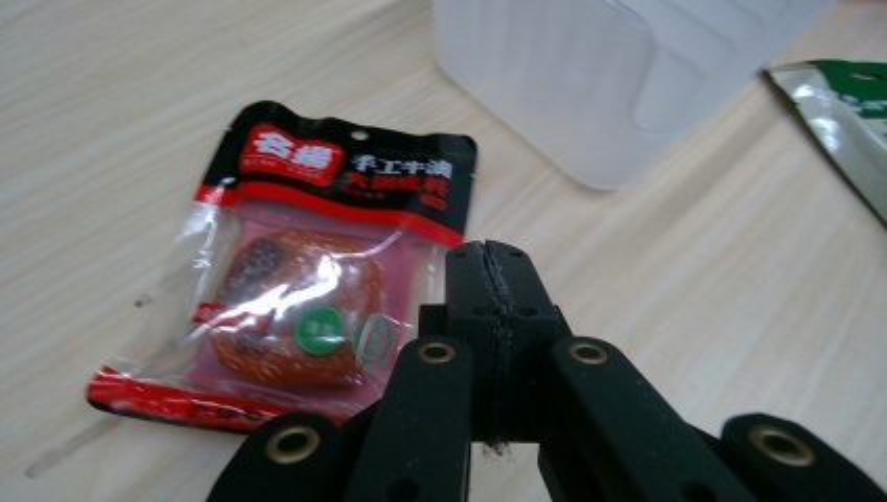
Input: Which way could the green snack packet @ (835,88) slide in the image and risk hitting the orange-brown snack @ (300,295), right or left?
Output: Left.
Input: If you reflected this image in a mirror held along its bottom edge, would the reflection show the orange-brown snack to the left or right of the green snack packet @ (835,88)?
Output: Left.
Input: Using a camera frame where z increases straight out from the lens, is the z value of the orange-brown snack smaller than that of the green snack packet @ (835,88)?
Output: Yes.
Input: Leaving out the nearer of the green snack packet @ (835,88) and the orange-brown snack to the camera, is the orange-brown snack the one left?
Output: No.
